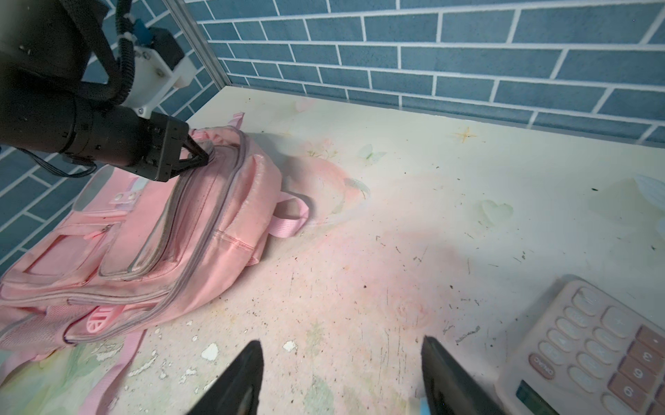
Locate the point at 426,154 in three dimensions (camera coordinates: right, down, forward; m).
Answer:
(0.137, -0.092, 0.365)

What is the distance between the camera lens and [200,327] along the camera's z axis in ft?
0.99

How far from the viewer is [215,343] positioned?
0.29 metres

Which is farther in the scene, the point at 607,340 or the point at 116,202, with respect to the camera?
the point at 116,202

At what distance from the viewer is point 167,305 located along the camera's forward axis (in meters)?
0.26

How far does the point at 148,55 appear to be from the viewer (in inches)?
9.34

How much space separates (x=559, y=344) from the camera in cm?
19.4

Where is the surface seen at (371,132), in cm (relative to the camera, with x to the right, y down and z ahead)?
(6.1, -14.3, 42.2)

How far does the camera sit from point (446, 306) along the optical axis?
24.9 cm

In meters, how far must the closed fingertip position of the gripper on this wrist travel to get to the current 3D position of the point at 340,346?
0.18

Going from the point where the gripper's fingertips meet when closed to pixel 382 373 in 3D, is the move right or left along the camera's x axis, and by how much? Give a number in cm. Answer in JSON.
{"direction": "right", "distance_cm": 4.4}

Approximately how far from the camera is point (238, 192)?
0.29m

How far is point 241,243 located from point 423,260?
0.720 ft

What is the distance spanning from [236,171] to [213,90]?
0.56 metres

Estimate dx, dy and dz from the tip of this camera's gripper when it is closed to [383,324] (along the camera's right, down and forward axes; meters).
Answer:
(0.050, 0.059, 0.160)

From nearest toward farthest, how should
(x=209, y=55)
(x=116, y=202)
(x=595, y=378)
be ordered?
1. (x=595, y=378)
2. (x=116, y=202)
3. (x=209, y=55)

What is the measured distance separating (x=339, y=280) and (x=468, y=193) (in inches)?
7.97

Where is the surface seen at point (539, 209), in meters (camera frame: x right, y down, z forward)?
(0.242, -0.010, 0.281)

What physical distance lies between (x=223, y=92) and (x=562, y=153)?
0.76 m

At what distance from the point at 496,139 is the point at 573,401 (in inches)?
11.90

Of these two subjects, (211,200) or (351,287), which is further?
(211,200)

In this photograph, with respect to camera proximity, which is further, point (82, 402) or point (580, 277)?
point (82, 402)

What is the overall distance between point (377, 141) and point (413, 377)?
322 mm

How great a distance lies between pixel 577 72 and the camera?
0.978 feet

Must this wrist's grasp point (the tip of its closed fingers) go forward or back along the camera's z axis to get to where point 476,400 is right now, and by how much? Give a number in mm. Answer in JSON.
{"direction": "back", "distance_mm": 31}

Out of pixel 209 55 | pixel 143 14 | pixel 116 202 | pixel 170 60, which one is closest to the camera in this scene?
pixel 170 60

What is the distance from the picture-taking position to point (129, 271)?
0.987 ft
